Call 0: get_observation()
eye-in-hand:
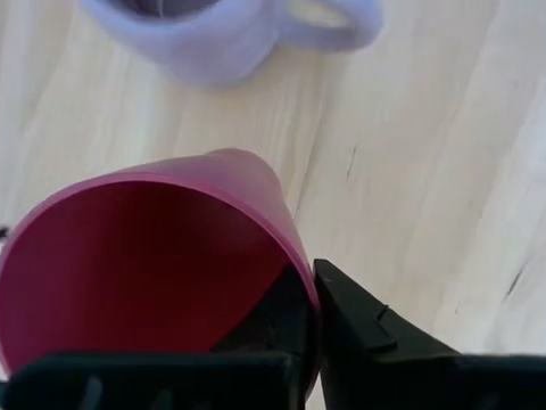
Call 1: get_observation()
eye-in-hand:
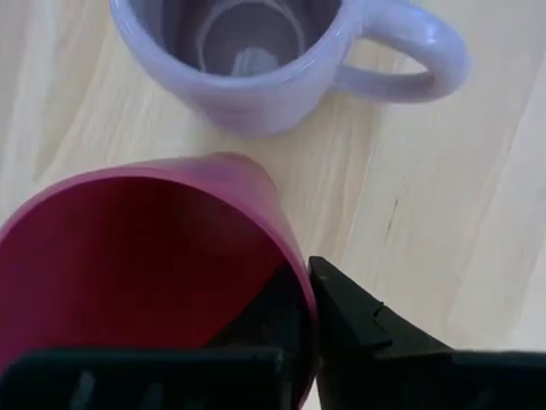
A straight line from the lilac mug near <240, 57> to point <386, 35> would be 5.9 inches long.
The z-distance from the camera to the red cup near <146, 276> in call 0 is 5.6 inches.
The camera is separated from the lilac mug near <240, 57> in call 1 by 9.7 inches.
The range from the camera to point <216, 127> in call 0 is 11.4 inches.
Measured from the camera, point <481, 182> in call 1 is 10.5 inches away.
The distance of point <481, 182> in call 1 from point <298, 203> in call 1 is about 5.2 inches.
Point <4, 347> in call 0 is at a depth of 3.3 inches.
